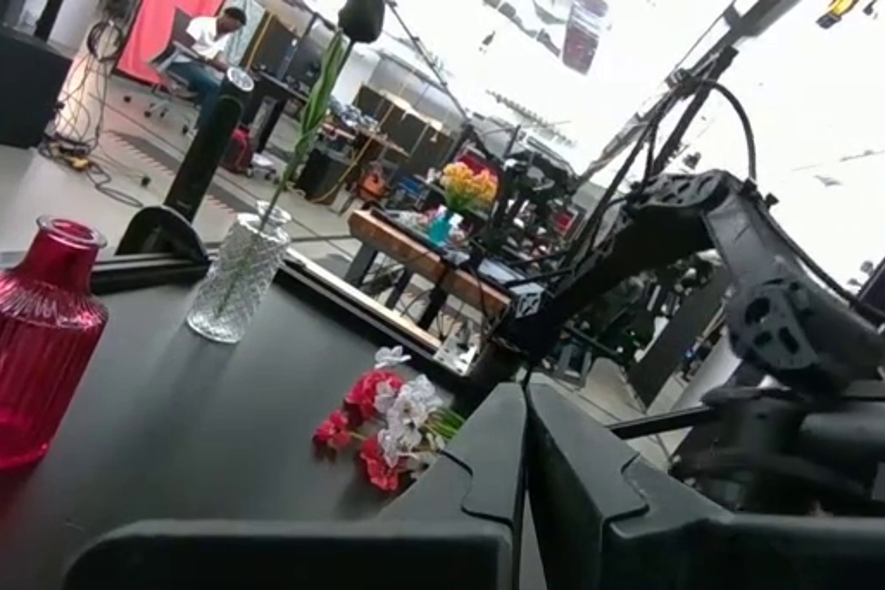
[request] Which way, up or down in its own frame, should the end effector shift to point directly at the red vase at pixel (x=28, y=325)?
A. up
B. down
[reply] B
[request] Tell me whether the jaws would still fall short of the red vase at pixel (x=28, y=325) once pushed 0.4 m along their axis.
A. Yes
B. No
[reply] B
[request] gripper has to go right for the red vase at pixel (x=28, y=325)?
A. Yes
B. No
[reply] B
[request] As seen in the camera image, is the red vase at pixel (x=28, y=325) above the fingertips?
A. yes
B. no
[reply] A
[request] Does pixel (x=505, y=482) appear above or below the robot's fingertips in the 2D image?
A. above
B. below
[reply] B
